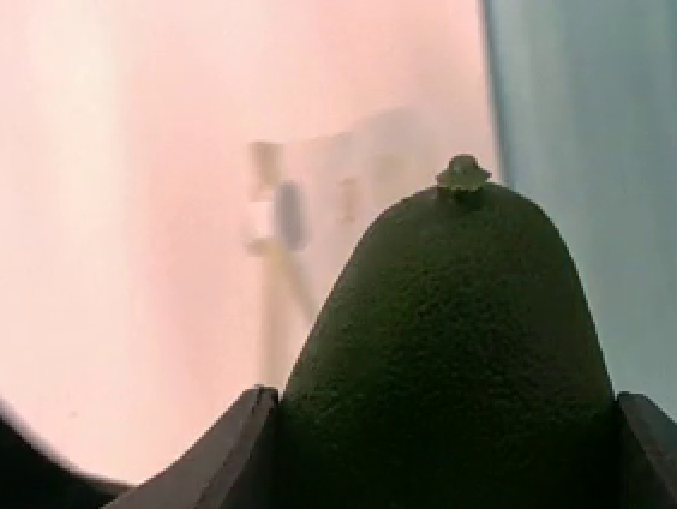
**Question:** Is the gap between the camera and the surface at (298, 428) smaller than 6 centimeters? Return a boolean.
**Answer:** false

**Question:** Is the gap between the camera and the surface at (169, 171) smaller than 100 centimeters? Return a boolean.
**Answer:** true

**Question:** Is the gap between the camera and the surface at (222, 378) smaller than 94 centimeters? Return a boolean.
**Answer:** true

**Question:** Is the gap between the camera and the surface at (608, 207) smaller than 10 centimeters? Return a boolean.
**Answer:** false

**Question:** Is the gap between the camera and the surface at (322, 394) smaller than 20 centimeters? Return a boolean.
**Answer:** true

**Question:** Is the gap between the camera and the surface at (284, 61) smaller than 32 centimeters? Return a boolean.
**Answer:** false

